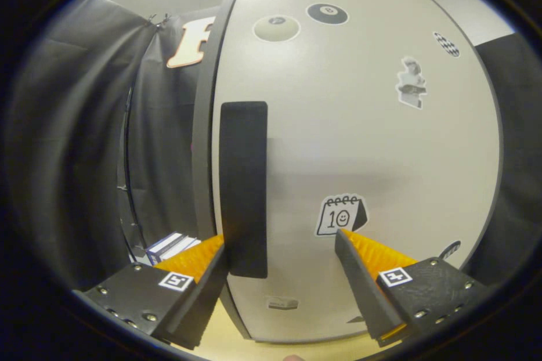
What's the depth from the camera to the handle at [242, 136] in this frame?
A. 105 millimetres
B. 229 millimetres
A.
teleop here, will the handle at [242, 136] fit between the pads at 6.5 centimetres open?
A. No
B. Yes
B.
